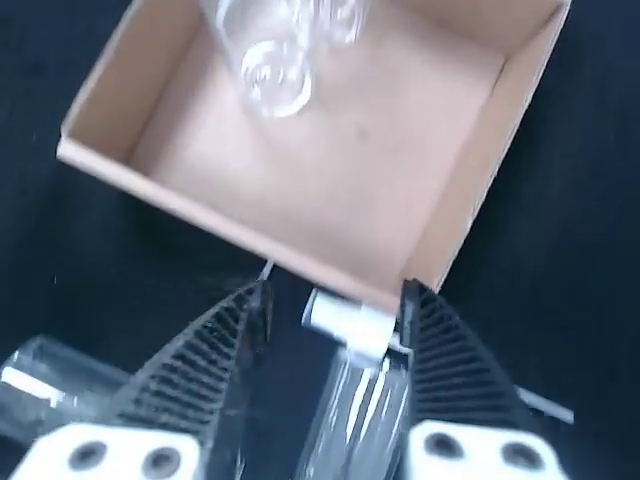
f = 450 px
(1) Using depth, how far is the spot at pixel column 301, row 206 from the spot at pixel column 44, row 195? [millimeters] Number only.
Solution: 131
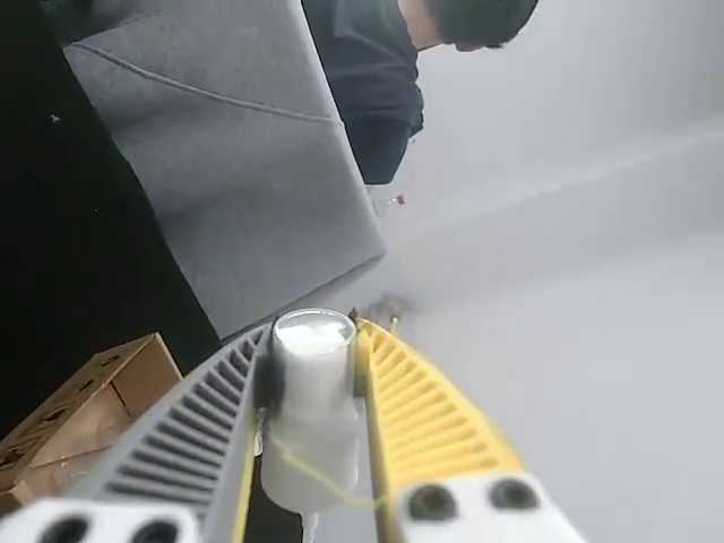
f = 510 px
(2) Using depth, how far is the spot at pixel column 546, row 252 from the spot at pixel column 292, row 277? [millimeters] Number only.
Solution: 1171
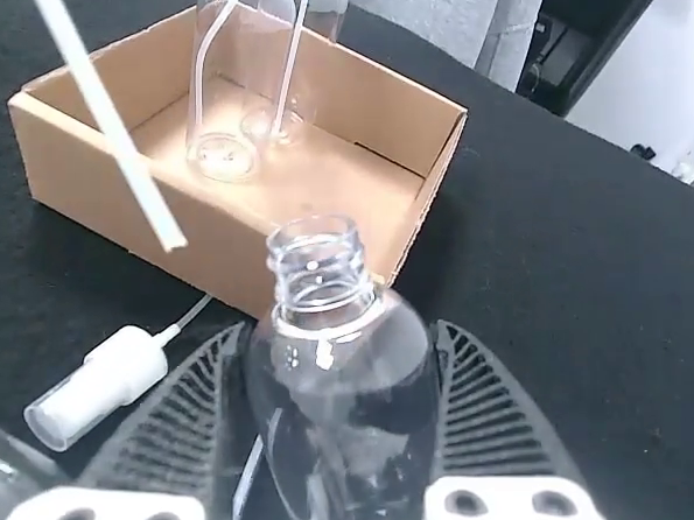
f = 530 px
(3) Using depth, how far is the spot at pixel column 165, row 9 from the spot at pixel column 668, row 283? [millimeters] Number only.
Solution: 363
